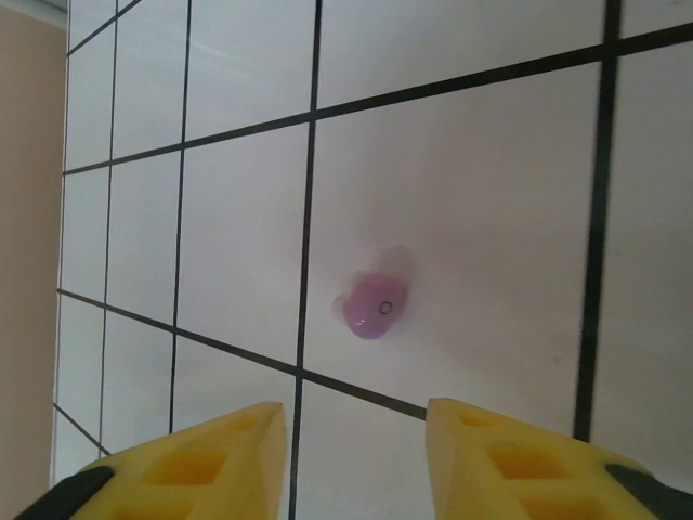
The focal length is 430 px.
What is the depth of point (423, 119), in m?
0.13
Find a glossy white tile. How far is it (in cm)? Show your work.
Position in the image: (143, 184)
Opposite edges: (139, 313), (146, 159)
Apparent size = sqrt((146 - 139)**2 + (313 - 159)**2) = 154 px
Real size ~ 9.4 cm
Distance from the camera = focal length * real size / apparent size = 430 * 9.4 / 154 = 26.2 cm
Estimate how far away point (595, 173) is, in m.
0.10
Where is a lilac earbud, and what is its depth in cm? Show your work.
Position in the image: (374, 306)
Opposite edges: (354, 333), (394, 278)
Apparent size = sqrt((394 - 354)**2 + (333 - 278)**2) = 68 px
Real size ~ 2.2 cm
Distance from the camera = focal length * real size / apparent size = 430 * 2.2 / 68 = 13.9 cm
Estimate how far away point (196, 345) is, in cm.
21.9
